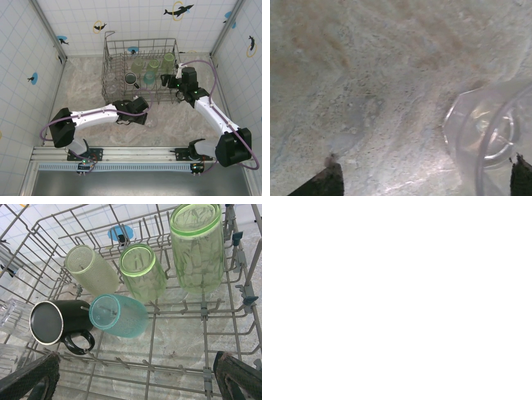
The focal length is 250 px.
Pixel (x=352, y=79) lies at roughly 17.5 centimeters from the camera.
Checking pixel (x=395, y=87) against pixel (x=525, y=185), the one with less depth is pixel (x=525, y=185).
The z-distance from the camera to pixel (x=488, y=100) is 18.2 centimeters.
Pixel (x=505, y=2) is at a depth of 17.9 centimeters.
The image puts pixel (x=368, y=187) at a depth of 18.2 centimeters.
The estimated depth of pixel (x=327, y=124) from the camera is 17.6 centimeters.
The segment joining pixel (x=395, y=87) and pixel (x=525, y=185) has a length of 11.4 centimeters.
